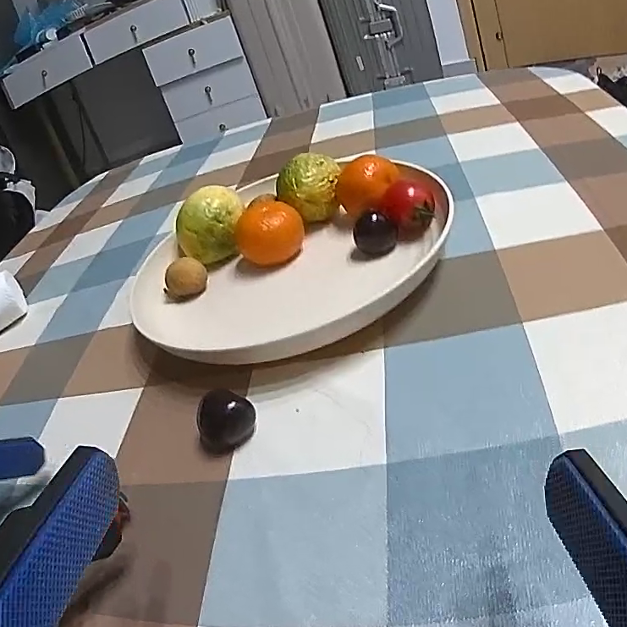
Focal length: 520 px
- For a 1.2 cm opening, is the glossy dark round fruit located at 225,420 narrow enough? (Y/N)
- N.
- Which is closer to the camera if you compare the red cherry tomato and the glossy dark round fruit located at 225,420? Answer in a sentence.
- The glossy dark round fruit is closest.
